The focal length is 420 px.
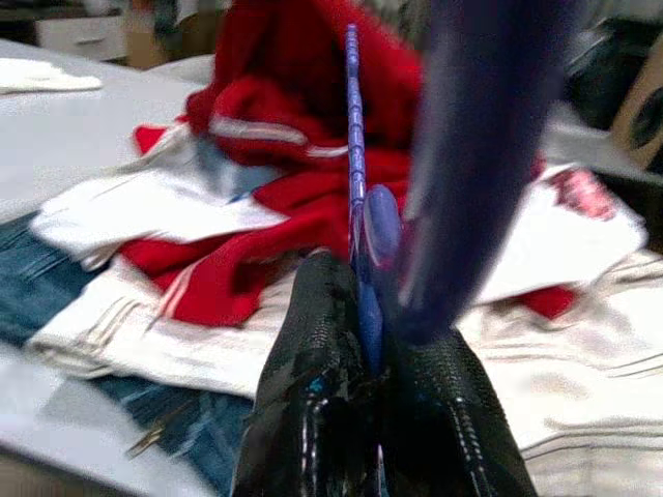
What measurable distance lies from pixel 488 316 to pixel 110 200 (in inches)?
10.92

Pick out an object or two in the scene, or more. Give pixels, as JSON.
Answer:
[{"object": "purple hanger", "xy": [353, 124]}]

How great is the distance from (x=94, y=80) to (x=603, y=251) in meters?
0.802

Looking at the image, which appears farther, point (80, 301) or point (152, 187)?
point (152, 187)

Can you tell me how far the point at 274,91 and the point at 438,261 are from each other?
24.7cm

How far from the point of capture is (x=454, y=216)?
0.221 feet

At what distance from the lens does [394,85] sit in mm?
251

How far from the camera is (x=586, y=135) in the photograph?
2.946 feet

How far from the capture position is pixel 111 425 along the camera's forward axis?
0.697 feet

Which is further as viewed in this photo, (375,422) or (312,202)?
(312,202)

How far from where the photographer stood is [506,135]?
59mm

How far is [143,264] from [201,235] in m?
0.042

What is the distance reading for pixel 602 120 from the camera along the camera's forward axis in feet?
3.053

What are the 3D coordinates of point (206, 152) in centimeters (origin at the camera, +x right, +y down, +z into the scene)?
(-11.6, -8.4, 38.6)

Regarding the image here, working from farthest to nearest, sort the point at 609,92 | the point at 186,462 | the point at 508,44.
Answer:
the point at 609,92 → the point at 186,462 → the point at 508,44

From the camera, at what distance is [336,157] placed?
29.1 centimetres

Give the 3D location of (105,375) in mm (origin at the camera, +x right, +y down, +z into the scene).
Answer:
(-125, 73, 228)

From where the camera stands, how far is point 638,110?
821 mm
